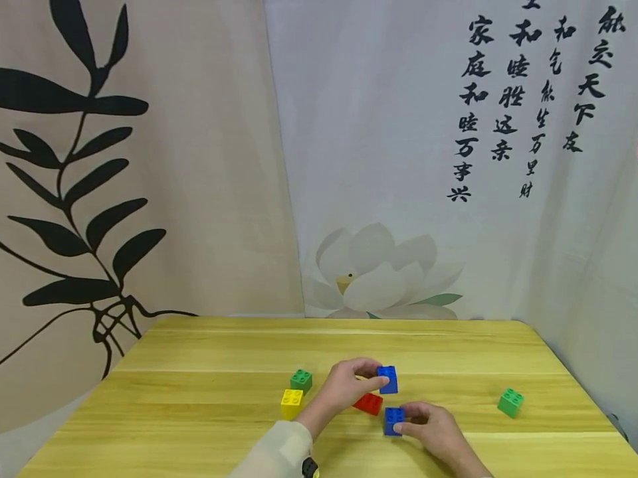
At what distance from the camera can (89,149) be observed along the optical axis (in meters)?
0.624

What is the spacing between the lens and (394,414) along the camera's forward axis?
1.777 ft

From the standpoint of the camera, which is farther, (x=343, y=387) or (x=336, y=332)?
(x=336, y=332)

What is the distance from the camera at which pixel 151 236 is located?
2.499ft

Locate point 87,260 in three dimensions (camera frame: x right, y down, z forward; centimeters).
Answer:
(-42.9, 4.4, 64.9)

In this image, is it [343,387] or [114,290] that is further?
[114,290]

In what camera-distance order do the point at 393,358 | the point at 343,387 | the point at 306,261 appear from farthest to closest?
the point at 306,261 → the point at 393,358 → the point at 343,387

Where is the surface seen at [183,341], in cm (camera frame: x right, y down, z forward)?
(-31.1, 26.6, 78.3)

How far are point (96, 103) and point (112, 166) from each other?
0.403 feet

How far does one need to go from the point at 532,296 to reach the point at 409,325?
330 mm

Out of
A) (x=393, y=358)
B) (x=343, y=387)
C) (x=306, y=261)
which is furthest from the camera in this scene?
(x=306, y=261)

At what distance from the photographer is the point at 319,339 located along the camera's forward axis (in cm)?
77.1

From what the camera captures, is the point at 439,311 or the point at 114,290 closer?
the point at 114,290

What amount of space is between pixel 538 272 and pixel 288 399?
653 millimetres

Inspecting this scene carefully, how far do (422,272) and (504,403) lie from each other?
1.098ft

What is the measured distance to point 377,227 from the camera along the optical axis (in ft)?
2.354

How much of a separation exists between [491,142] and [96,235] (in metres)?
0.809

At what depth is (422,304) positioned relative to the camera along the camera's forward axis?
2.672 feet

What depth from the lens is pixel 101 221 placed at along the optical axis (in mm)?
691

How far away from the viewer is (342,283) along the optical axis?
2.617 feet

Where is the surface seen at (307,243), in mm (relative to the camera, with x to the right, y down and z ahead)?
(-25, 12, 746)

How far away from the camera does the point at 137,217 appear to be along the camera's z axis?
28.91 inches

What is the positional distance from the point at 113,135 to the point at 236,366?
558 mm
